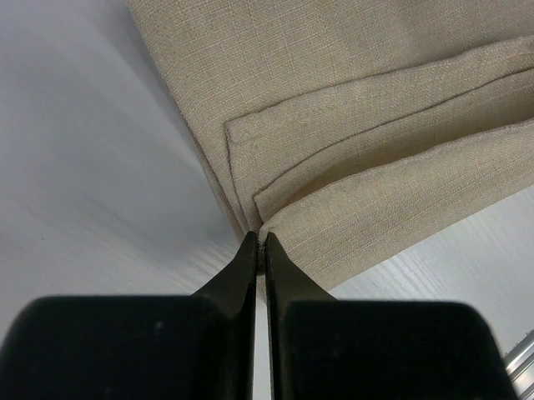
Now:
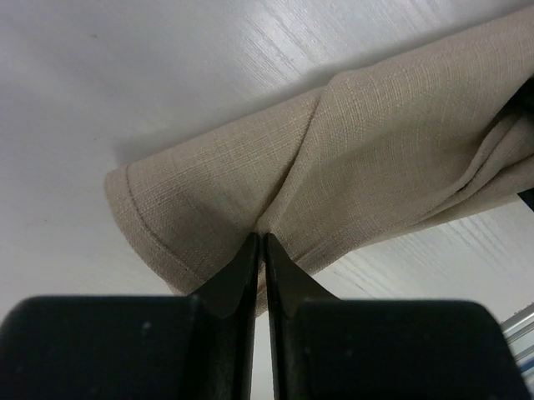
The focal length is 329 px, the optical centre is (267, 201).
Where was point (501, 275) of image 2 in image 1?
[512, 292]
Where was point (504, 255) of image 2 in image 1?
[513, 270]
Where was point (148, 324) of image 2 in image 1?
on the gripper
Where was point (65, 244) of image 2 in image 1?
[132, 246]
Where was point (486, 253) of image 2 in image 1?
[499, 268]
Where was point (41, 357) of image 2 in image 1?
on the gripper
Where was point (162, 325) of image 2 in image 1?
on the gripper
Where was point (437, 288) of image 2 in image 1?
hidden
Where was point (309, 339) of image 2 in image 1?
on the gripper
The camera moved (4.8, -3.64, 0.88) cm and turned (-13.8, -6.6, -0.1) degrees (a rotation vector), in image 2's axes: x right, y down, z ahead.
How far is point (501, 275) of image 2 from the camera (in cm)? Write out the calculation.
Same point in image 1: (512, 292)
Lens distortion: small
With the camera's turn undone = (512, 292) rotated by (13.8, 6.6, 0.1) degrees = (565, 216)
Parallax in x = 565 − 501 = 64 px
Pixels from centre = 565 − 267 = 298 px
Depth = (focal length × move right − pixels from centre × move ahead) ÷ parallax = (329 × 4.8 − 298 × 0.88) ÷ 64 = (1579.2 − 262.24) ÷ 64 = 1316.96 ÷ 64 = 20.6 cm
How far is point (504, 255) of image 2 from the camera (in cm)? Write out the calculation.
Same point in image 1: (513, 270)
Lens distortion: small
With the camera's turn undone = (513, 270) rotated by (13.8, 6.6, 0.1) degrees = (571, 193)
Parallax in x = 571 − 504 = 67 px
Pixels from centre = 571 − 267 = 304 px
Depth = (focal length × move right − pixels from centre × move ahead) ÷ parallax = (329 × 4.8 − 304 × 0.88) ÷ 67 = (1579.2 − 267.52) ÷ 67 = 1311.68 ÷ 67 = 19.6 cm
